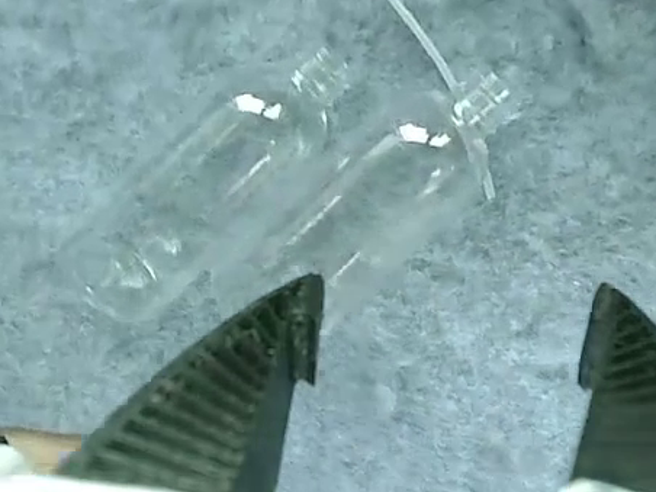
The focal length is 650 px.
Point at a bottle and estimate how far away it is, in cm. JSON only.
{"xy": [183, 215], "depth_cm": 24.3}
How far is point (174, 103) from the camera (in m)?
0.239
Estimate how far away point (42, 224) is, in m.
0.254
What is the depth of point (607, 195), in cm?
21.5
